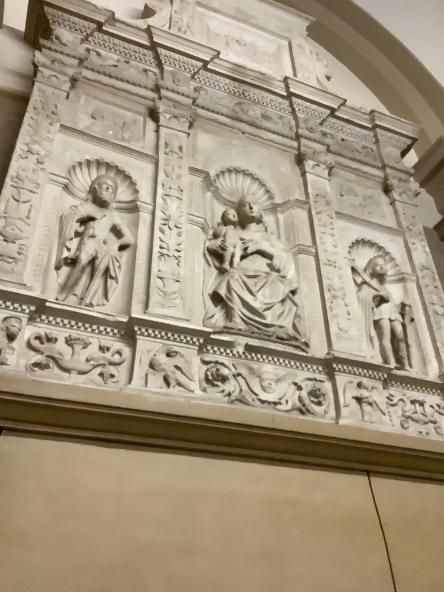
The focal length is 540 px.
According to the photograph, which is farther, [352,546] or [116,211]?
[116,211]

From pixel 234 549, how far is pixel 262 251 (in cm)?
125

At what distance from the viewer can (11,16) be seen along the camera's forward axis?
2.91 metres

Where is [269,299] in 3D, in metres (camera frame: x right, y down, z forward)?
(0.20, 0.01, 2.24)

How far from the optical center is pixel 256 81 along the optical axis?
10.0 ft

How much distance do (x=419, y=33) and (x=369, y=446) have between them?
328 centimetres

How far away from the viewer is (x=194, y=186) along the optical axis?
2463 mm

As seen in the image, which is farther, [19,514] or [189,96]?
[189,96]

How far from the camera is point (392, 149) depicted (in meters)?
3.26

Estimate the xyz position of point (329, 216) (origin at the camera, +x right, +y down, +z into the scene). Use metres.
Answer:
(0.54, -0.40, 2.72)

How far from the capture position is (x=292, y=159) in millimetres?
2907

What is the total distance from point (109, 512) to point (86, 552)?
11cm

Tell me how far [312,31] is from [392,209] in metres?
1.89

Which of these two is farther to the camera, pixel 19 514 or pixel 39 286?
pixel 39 286

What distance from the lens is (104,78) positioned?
2619 millimetres

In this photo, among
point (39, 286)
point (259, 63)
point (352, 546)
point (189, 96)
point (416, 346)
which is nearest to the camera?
point (352, 546)

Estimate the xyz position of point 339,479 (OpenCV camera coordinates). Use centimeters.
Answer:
(40, 62, 181)

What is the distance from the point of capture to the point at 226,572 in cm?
150

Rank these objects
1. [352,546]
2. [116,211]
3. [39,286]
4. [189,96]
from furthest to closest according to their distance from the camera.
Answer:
[189,96] > [116,211] > [39,286] > [352,546]

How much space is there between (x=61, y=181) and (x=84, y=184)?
9 cm

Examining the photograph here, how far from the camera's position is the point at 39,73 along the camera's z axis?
2.38m

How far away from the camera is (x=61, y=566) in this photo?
4.44 ft

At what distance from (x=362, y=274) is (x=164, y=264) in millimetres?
1009
